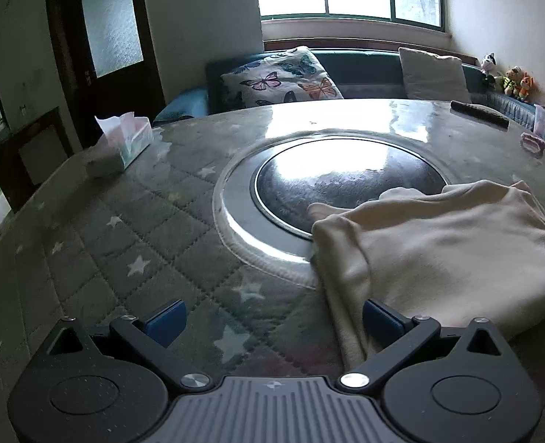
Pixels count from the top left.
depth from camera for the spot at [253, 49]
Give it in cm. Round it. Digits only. 168
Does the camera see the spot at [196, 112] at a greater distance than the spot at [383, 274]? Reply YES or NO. YES
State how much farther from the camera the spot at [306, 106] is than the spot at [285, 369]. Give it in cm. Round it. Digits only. 40
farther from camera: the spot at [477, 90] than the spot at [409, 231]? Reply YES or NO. YES
